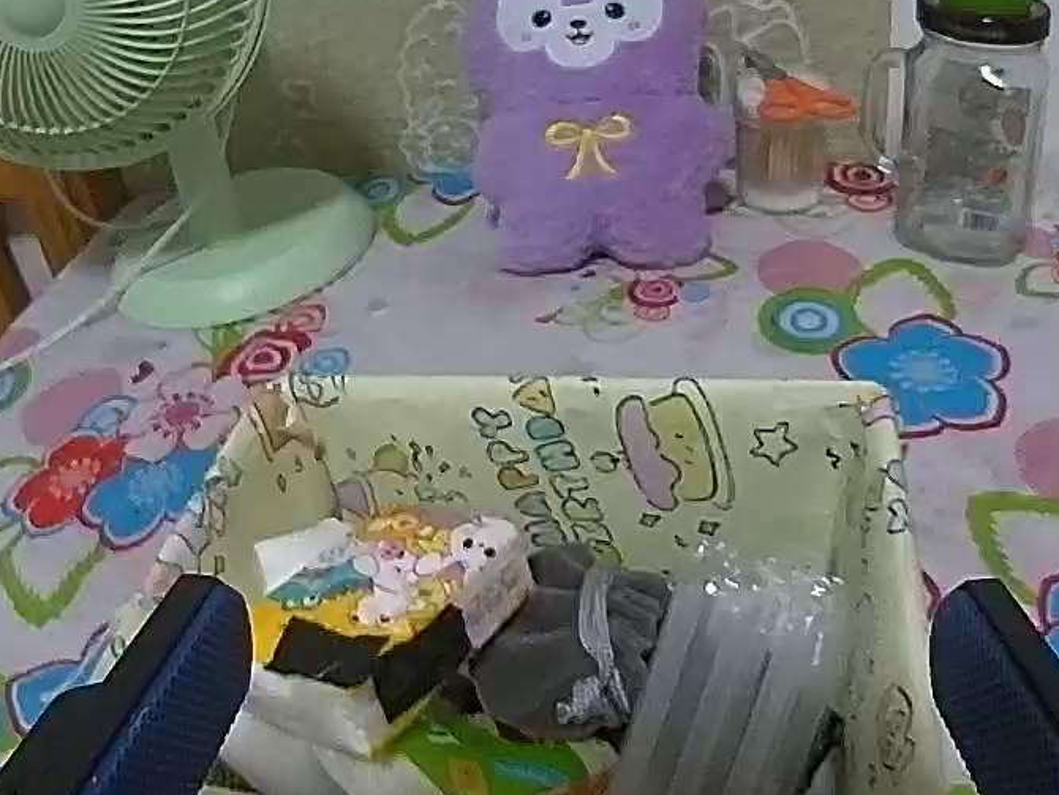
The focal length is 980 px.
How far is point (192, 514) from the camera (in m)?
0.25
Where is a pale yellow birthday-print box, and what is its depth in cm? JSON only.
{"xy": [626, 468], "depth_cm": 29.8}
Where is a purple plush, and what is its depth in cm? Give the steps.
Location: (599, 147)
Opposite edges: (474, 87), (698, 70)
Apparent span = sqrt((698 - 474)**2 + (87 - 70)**2) = 225 px
Actual span ~ 12.3 cm
Depth = focal length * actual span / apparent span = 980 * 12.3 / 225 = 53.6 cm
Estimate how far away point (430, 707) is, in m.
0.24
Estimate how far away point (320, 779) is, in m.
0.23
